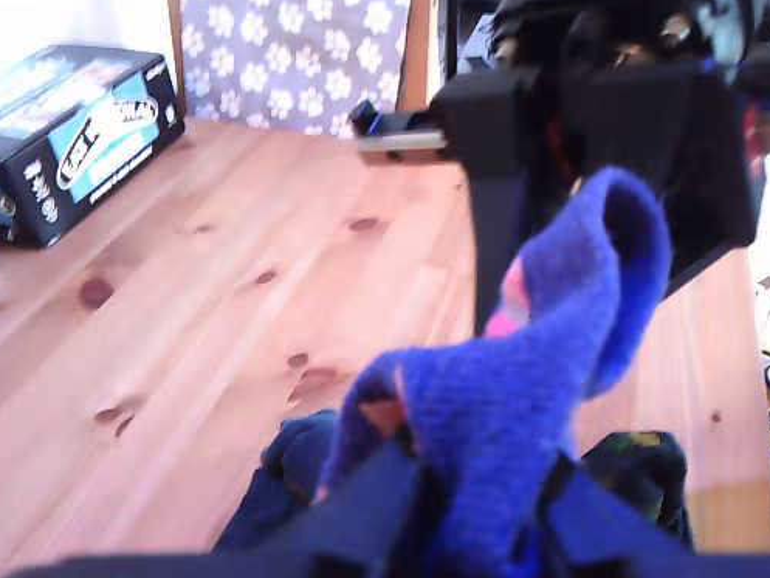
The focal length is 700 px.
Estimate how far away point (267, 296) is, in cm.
57.3
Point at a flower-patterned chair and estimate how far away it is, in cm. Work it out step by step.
Position in the image: (301, 34)
Edge pixels: (174, 38), (436, 38)
Size in the image = 436 − 174 = 262 px
True size ≈ 31.8 cm
Depth = focal length × true size / size in the image = 700 × 31.8 / 262 = 85.0 cm
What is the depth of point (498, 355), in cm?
10.0
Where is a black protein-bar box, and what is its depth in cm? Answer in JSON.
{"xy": [68, 137], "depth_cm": 62.9}
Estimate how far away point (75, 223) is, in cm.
65.1
